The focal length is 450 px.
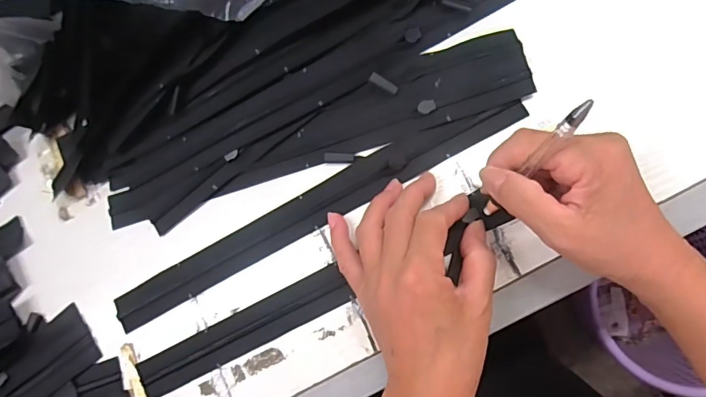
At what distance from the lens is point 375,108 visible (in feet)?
1.16

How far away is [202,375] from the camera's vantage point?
346 mm

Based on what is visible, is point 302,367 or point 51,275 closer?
point 302,367

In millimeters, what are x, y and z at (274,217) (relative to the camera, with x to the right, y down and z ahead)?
(-63, 15, 362)

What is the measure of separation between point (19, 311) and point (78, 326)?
0.183 ft

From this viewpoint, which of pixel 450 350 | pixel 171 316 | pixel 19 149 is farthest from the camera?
pixel 19 149

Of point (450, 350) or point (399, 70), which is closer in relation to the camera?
point (450, 350)

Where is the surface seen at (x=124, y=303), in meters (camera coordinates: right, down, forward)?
(-0.186, 0.085, 0.370)

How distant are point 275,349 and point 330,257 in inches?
3.09

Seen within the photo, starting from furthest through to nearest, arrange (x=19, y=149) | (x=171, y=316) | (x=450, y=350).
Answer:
1. (x=19, y=149)
2. (x=171, y=316)
3. (x=450, y=350)

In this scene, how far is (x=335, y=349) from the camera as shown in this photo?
13.02 inches

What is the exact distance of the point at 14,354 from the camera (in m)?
0.37

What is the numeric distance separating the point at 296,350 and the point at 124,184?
204 millimetres

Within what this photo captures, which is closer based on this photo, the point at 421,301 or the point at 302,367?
the point at 421,301

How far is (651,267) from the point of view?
0.26 meters

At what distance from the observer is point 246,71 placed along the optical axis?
37.1cm

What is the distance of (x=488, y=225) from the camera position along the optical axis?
0.32m

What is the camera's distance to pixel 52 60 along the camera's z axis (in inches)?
14.40

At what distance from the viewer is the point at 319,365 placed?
1.086ft

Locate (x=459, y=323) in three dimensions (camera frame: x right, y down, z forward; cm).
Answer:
(6.3, 7.4, 26.9)

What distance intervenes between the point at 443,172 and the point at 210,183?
0.611 feet

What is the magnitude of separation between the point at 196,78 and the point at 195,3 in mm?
86
